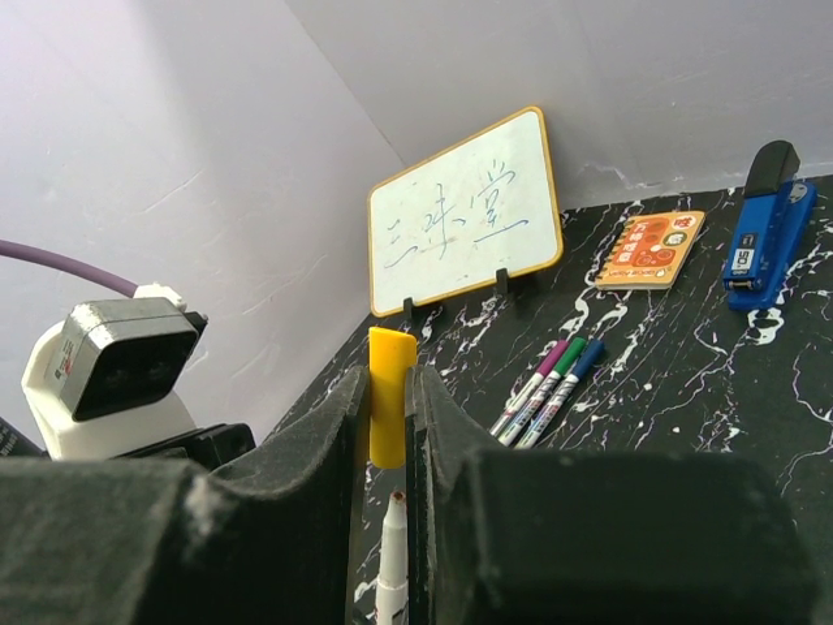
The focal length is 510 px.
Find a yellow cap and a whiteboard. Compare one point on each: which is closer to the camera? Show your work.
Yellow cap: pixel (392, 348), depth: about 14.3 cm
Whiteboard: pixel (470, 214), depth: about 65.9 cm
Depths: 14.3 < 65.9
Answer: yellow cap
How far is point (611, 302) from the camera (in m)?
0.50
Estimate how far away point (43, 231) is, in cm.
60.6
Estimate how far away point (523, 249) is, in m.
0.60
